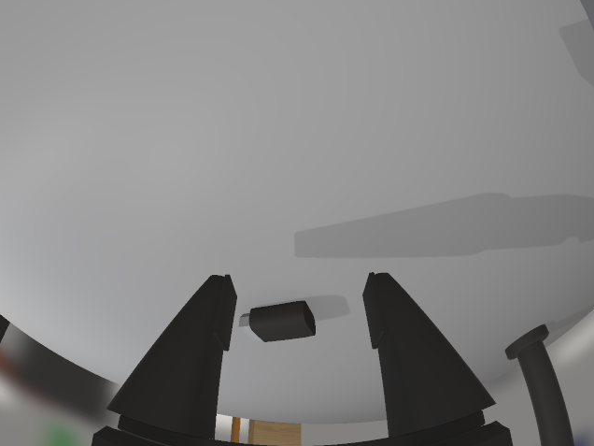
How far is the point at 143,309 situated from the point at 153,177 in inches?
5.22

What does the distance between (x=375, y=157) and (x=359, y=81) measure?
1.20 inches

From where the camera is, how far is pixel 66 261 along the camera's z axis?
5.43 inches

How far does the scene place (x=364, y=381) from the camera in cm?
29.4

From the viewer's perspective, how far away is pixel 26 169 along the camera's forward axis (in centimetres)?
8.7

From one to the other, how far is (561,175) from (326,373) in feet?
0.956

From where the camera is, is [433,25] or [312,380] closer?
[433,25]

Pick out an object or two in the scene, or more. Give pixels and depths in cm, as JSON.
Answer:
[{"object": "plug", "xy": [278, 322], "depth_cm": 14.4}]

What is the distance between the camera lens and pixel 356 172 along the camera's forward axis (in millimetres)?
98

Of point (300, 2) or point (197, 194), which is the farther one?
point (197, 194)

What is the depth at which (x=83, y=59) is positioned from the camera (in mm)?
60

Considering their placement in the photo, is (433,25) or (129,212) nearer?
(433,25)

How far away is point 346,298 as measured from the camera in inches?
6.04

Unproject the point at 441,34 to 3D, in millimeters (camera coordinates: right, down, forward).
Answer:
(50, -66, 61)

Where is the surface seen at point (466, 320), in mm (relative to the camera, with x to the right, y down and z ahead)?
(161, 92, 190)

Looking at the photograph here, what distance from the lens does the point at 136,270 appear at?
0.456 ft

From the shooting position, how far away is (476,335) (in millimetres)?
221

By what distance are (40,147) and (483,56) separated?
21.0 cm
